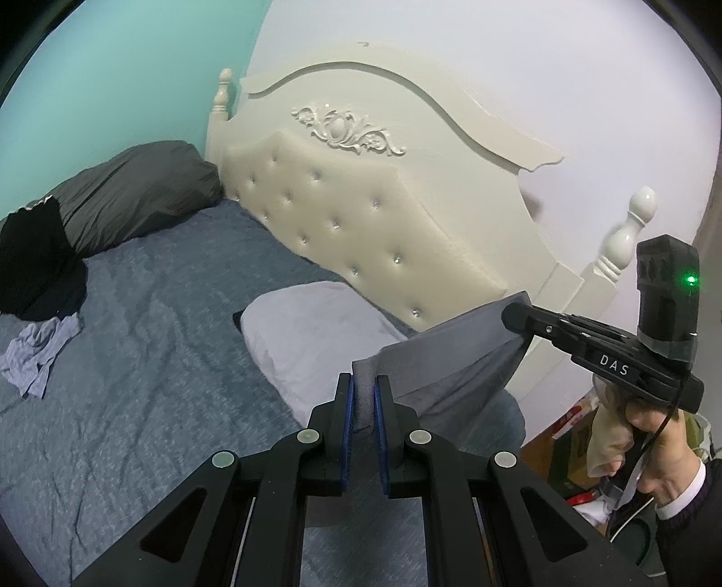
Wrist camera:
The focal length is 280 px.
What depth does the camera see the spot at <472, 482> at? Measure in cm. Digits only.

6.2

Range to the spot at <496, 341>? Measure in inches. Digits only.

7.3

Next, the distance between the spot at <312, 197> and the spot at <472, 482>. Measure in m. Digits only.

0.767

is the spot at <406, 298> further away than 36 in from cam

No.

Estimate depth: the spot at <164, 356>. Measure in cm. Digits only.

45.8

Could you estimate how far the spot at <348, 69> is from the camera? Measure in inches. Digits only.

19.9

